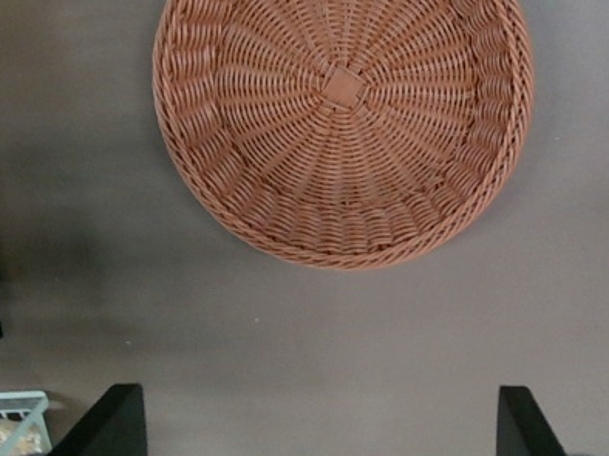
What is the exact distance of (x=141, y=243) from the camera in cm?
58.9

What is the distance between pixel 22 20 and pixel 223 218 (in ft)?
0.796

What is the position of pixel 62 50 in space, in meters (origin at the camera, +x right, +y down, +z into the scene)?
(-0.207, -0.154, 0.534)

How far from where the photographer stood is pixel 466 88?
0.479 meters

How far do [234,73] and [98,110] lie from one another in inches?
5.22

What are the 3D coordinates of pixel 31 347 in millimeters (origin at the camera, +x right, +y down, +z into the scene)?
(-276, 120, 648)

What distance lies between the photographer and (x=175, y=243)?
0.584 meters

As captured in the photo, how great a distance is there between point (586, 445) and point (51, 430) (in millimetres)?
566

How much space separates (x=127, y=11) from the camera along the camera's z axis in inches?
20.23

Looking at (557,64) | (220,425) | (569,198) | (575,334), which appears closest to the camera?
(557,64)

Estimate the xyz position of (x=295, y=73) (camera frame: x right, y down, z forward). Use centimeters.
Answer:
(-0.6, -12.9, 49.9)

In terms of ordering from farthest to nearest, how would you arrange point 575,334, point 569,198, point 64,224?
point 64,224 → point 575,334 → point 569,198

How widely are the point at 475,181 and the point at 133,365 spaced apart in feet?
1.295

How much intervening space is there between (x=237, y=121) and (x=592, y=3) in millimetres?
310

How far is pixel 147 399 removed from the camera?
652 millimetres

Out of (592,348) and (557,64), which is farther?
(592,348)

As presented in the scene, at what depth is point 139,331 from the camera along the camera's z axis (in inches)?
24.58

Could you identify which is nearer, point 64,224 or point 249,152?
point 249,152

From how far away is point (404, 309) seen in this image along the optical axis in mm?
573

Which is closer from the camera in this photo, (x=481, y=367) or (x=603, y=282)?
(x=603, y=282)

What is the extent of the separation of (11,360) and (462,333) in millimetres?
462

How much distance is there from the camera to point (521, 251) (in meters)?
0.535

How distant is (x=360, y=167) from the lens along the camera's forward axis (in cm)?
51.8
